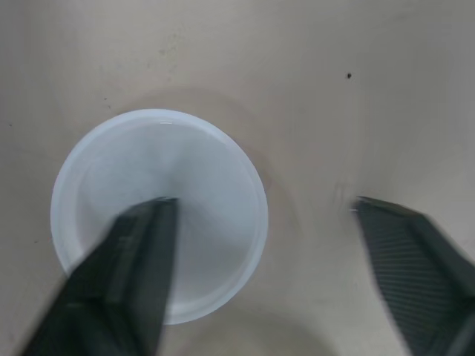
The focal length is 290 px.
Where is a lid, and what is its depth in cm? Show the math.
Position in the image: (175, 159)
Edges: (64, 161), (259, 259)
Apparent size = sqrt((259 - 64)^2 + (259 - 161)^2) = 218 px
Physical size ≈ 7.3 cm
Distance = focal length * physical size / apparent size = 290 * 7.3 / 218 = 9.7 cm
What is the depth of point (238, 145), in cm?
9.7
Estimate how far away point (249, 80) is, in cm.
9.7
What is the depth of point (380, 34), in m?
0.10
